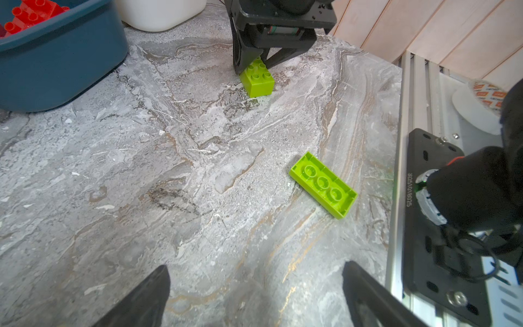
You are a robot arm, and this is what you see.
**Question:** find the forward offset of the dark teal plastic tub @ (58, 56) from the fingertips along the tool axis
A rough figure will do. Spell it out.
**Answer:** Twelve centimetres.

**Question:** The dark teal plastic tub right of the gripper?
**Answer:** No.

**Question:** Find how much the dark teal plastic tub is above or below the end effector axis, per the wrist camera. A rough figure will do. Spell it out.
**Answer:** Up by ten centimetres.

